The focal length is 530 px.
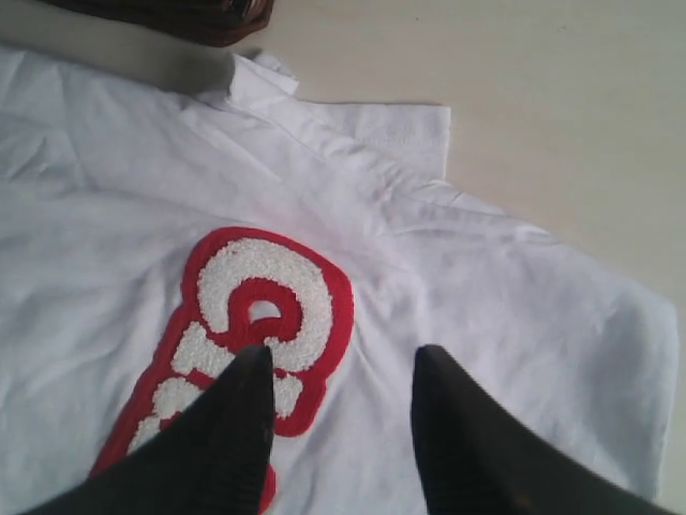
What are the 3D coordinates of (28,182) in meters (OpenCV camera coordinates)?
(-0.165, -0.029, 0.281)

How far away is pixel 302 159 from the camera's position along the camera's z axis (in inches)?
10.72

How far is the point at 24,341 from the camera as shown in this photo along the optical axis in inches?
10.71

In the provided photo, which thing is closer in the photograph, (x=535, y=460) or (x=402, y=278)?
(x=535, y=460)

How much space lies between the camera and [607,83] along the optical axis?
263 mm

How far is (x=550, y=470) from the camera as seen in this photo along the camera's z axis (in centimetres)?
7.1

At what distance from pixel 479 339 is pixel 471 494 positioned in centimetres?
18.9

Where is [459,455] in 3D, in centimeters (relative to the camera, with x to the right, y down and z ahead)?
(1.8, 3.4, 8.3)

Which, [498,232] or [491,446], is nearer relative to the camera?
[491,446]

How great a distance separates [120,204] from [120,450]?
12.3 cm

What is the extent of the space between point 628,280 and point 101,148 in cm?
27.3

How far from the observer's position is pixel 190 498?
63 millimetres

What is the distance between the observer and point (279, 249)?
0.884 feet

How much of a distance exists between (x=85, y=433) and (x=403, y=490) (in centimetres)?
15.9

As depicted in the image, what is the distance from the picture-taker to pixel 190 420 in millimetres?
84

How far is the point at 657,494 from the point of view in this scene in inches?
9.76

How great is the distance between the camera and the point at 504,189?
0.264 metres

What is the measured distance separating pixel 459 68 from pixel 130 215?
18.5cm

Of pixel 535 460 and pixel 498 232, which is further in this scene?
pixel 498 232

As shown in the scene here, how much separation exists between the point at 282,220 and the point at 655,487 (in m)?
0.218

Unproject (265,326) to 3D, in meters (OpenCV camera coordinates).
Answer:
(-0.038, 0.044, 0.266)
